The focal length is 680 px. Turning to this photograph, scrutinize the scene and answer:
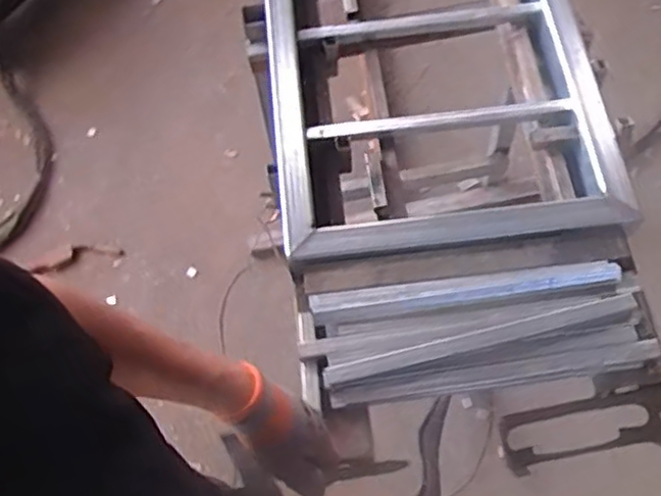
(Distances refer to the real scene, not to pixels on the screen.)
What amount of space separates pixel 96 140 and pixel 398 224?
1.534m

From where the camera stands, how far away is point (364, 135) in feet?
3.171

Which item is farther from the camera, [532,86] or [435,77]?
[435,77]

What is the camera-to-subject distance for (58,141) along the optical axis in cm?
212.4

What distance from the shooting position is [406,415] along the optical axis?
57.94 inches

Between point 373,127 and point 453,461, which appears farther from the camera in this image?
point 453,461

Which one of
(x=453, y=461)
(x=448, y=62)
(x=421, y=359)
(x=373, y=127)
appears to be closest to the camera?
(x=421, y=359)

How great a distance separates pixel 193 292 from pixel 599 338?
49.44 inches

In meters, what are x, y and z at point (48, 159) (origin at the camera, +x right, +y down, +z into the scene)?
(-0.867, -0.271, 2.097)

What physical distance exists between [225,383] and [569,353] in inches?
16.80

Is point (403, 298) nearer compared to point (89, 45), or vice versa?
point (403, 298)

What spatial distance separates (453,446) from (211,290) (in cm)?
75.4

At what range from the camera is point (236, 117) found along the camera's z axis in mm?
2100

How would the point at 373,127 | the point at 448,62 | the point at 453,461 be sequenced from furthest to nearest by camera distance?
1. the point at 448,62
2. the point at 453,461
3. the point at 373,127

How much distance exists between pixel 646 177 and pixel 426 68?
69.3 cm

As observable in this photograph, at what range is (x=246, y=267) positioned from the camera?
1862 millimetres

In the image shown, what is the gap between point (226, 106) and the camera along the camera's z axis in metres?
2.117

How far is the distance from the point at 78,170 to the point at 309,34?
1.269m

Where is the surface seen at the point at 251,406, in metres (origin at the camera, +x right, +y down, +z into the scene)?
(-0.072, 0.145, 0.623)

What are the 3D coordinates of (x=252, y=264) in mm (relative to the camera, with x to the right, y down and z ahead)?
(-213, 46, 1862)

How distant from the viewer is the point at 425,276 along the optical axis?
86.1cm

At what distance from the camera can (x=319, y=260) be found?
86.8 cm

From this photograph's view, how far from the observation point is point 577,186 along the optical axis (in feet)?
3.042
